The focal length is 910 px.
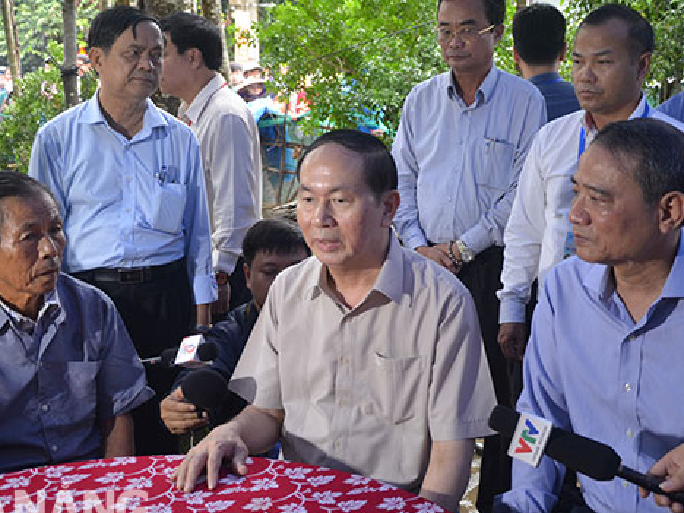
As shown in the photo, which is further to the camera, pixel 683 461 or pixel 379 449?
pixel 379 449

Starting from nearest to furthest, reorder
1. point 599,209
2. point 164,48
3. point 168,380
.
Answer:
point 599,209 → point 168,380 → point 164,48

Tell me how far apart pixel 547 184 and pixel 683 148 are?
1.32m

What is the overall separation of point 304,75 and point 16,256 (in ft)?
21.3

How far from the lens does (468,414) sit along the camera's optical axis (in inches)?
96.2

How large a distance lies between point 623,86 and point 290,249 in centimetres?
141

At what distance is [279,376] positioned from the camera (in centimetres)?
264

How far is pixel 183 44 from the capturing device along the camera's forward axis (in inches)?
182

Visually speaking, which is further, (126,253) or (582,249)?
(126,253)

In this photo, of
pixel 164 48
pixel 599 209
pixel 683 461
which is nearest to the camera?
pixel 683 461

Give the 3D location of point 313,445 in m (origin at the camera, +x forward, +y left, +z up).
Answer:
(2.57, 0.08, -0.53)

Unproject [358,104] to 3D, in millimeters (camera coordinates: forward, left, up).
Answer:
(8756, -162, 1454)

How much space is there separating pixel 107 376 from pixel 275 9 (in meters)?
6.66

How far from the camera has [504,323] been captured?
3721mm

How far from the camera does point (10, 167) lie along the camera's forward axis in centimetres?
974

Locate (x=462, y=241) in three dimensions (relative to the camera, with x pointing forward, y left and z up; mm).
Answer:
(4033, -533, 64)

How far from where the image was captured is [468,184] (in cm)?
413

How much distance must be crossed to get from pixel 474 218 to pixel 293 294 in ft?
5.51

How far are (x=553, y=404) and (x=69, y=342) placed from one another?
148 cm

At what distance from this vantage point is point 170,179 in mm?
3984

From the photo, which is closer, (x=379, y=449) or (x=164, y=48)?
(x=379, y=449)

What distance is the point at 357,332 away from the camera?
99.6 inches

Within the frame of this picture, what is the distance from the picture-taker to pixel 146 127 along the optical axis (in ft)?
13.0
